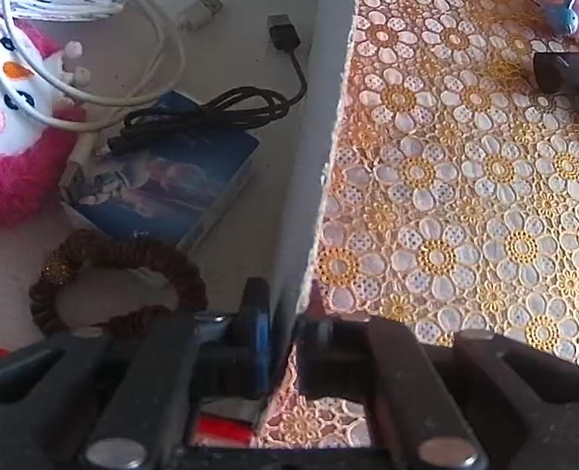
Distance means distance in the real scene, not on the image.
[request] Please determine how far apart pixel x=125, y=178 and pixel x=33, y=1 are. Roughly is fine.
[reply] Taking depth into account, pixel x=125, y=178 and pixel x=33, y=1 are 101 millimetres apart.
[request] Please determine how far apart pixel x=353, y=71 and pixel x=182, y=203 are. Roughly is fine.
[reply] Taking depth into account, pixel x=353, y=71 and pixel x=182, y=203 are 136 millimetres apart.
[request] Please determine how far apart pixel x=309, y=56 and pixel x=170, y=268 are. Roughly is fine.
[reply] Taking depth into account, pixel x=309, y=56 and pixel x=170, y=268 are 148 millimetres apart.
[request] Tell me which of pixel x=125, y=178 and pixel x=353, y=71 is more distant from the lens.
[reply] Of pixel x=125, y=178 and pixel x=353, y=71, the one farther from the camera is pixel x=353, y=71.
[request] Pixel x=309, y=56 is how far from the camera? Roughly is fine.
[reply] The distance from the camera to pixel x=309, y=56 comes out to 293 millimetres.
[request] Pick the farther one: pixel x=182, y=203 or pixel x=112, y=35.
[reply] Comparing pixel x=112, y=35 and pixel x=182, y=203, the more distant object is pixel x=112, y=35.
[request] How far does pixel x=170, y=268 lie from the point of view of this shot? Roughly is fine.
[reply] The camera sees pixel x=170, y=268 at a depth of 210 millimetres.
